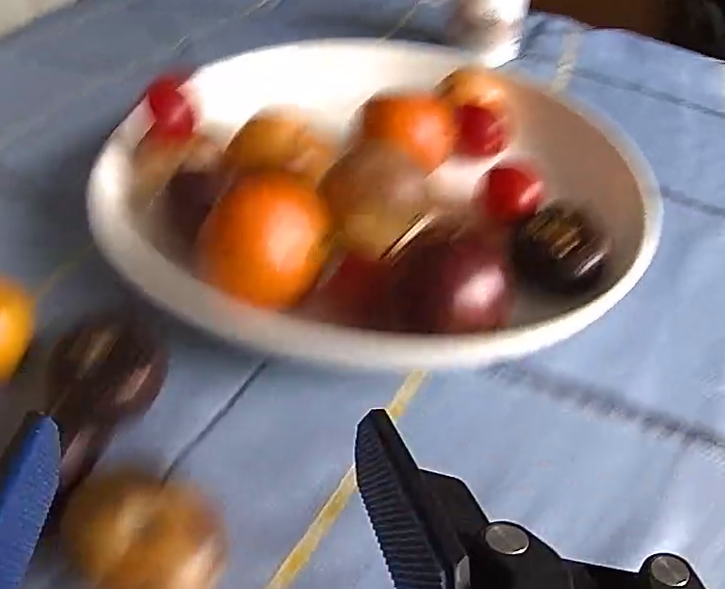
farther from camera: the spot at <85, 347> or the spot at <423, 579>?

The spot at <85, 347>.

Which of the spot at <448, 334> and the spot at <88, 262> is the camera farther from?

The spot at <88, 262>.

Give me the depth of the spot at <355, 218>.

214mm.

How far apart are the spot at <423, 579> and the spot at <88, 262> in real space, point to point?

218mm.

